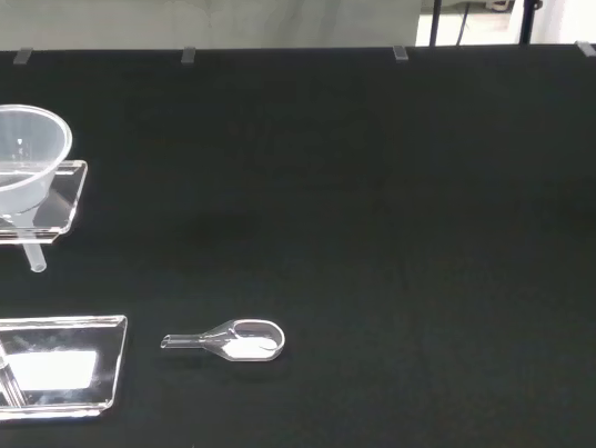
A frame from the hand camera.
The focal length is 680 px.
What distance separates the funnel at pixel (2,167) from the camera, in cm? 47.4cm
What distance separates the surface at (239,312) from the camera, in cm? 62.3cm
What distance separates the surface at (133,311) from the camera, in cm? 62.1cm
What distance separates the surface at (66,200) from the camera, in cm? 45.4cm
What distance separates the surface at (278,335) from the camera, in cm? 59.0cm
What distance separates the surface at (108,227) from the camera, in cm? 70.9cm
